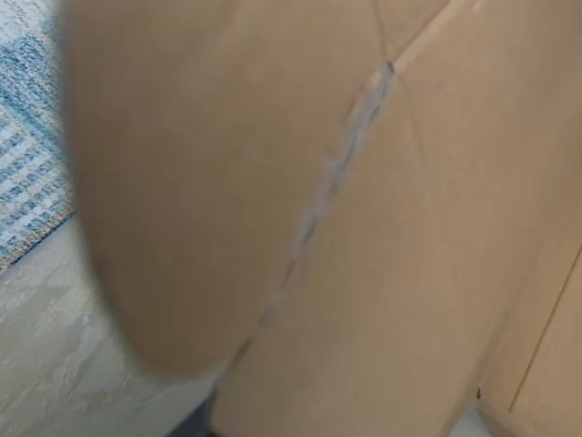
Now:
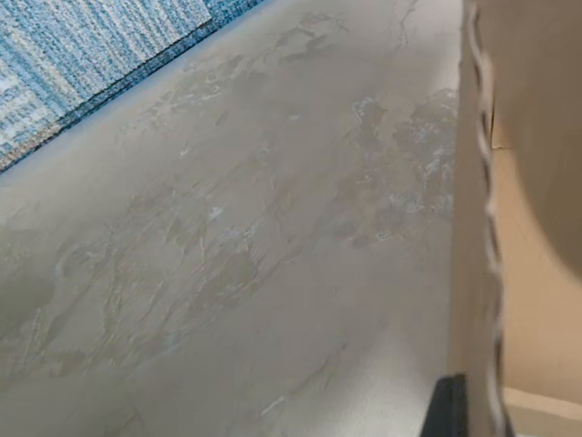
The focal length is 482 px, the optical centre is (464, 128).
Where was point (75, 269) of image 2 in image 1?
[99, 316]
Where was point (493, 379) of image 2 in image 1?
moved
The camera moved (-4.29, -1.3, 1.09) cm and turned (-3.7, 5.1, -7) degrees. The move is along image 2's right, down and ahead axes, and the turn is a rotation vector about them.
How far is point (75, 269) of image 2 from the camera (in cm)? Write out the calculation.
In image 1: (99, 316)
Lens distortion: small, but non-square pixels can throw off triangulation
Depth ≈ 26.7 cm
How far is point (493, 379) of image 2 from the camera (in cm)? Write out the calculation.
In image 1: it moved, so can't triangulate
Depth ≈ 6.8 cm
